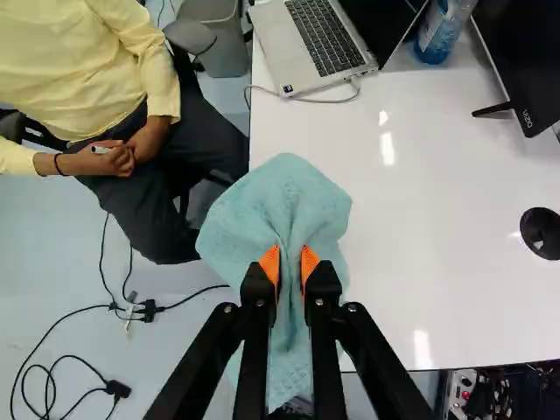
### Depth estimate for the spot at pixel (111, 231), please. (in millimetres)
1244 millimetres

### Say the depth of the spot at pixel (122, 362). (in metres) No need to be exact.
1.04 metres

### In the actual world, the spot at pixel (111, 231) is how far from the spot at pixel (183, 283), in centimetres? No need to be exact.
58 centimetres

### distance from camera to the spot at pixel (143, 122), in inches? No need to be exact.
25 inches

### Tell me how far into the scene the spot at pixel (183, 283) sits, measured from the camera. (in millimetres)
1124 millimetres

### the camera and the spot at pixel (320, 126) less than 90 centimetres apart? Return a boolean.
True

